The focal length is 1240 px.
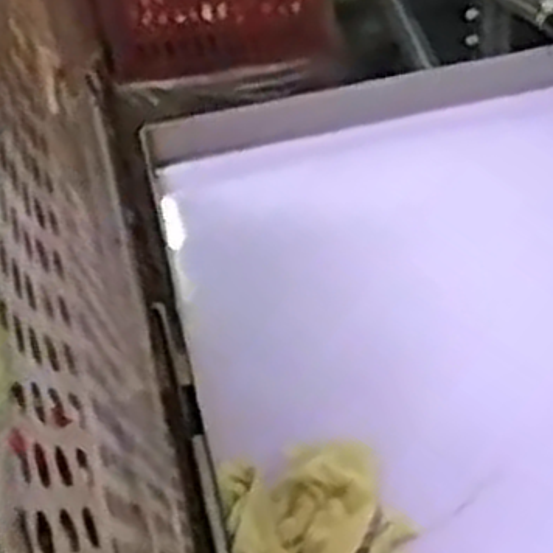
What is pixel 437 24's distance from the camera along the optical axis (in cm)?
218.5

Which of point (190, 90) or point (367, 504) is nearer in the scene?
point (367, 504)

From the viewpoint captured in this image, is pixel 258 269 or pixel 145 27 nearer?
pixel 258 269

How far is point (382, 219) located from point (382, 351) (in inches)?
4.72

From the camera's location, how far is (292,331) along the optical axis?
111.5 cm

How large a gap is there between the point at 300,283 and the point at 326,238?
0.155ft

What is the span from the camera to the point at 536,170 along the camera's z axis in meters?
1.097

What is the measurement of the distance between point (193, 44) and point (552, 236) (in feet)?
2.564

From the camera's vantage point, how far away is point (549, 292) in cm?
107.0

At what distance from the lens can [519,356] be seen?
1.072 m

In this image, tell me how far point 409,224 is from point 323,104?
14.6cm

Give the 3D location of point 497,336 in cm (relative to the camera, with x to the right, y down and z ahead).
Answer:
(19.3, 5.2, 107.6)

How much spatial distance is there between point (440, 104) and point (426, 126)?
3.8 centimetres

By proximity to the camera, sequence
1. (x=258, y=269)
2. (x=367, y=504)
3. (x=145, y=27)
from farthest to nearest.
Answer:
(x=145, y=27) > (x=258, y=269) > (x=367, y=504)

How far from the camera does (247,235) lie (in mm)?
1130

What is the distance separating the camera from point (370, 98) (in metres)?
1.163

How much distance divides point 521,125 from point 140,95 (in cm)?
73.1

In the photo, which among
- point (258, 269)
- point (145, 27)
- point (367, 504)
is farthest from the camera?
point (145, 27)

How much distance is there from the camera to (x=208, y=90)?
174.6cm

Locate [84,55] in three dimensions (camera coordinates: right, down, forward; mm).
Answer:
(-254, -295, 1667)

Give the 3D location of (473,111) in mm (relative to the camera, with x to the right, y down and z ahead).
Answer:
(183, -154, 1145)

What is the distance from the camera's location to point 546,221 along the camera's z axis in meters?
1.082
